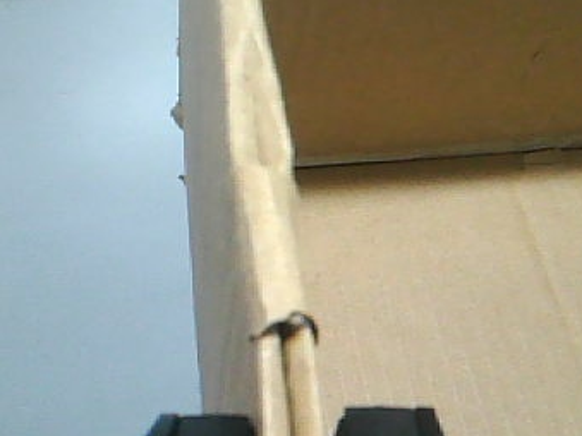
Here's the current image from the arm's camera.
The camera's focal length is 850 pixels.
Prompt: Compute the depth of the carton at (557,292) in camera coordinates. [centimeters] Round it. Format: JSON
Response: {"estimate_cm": 34}

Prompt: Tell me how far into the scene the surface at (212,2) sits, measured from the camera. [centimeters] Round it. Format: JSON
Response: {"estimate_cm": 16}

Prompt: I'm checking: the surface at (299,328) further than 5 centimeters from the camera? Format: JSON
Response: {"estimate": true}

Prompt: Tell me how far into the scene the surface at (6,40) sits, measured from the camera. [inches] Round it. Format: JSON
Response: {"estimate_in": 57}

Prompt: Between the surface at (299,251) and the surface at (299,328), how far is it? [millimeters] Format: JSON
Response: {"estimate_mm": 250}

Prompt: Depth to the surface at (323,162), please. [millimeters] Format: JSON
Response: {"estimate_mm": 362}

